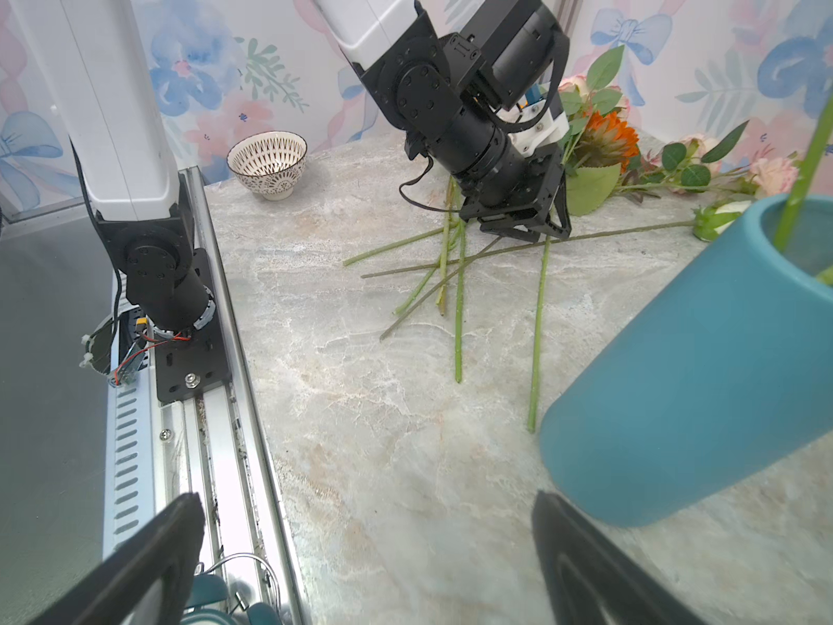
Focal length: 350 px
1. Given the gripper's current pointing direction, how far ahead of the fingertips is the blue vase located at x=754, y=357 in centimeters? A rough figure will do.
5 cm in the pointing direction.
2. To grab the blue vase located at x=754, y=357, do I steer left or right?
Should be right.
